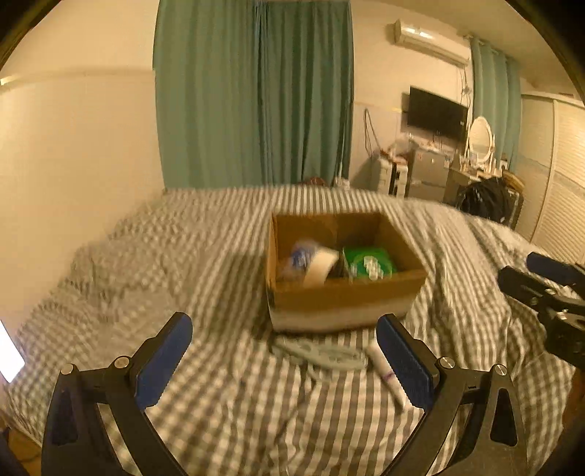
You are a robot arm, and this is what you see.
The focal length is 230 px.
(1) So how far away from us is the point at (x=313, y=208) in this picture, in centimetres? Number only.
Solution: 61.1
(2) If you measured from the camera, would the point at (x=104, y=261) or the point at (x=283, y=389) be closer?
Solution: point at (x=283, y=389)
(3) Which lies at the greater depth: the point at (x=297, y=178) or the point at (x=293, y=417)?
Solution: point at (x=297, y=178)
